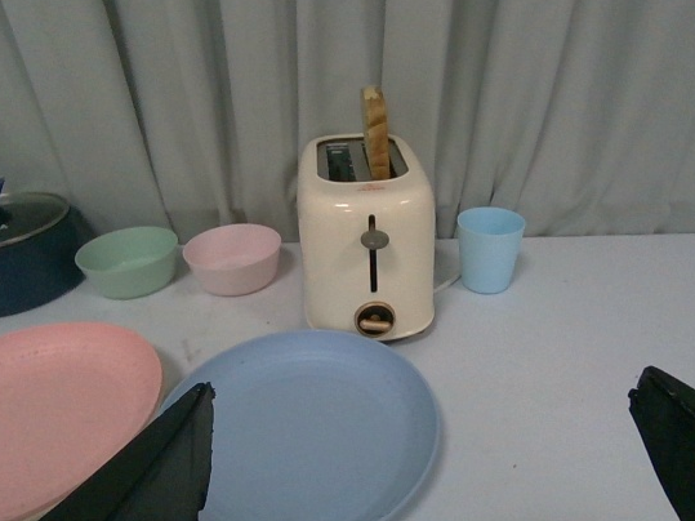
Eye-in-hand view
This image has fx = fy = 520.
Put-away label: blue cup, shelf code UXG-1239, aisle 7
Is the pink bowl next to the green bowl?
Yes, the two bowls are side by side.

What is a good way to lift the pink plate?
Grip its rim gently

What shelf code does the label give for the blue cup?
UXG-1239

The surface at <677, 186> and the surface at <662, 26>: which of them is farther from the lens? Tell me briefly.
The surface at <677, 186>, by depth.

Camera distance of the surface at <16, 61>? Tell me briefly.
Roughly 62.5 cm.

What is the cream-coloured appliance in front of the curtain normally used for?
It is used for browning slices of bread.

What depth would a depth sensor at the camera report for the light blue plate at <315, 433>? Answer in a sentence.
The depth is 43.2 cm.

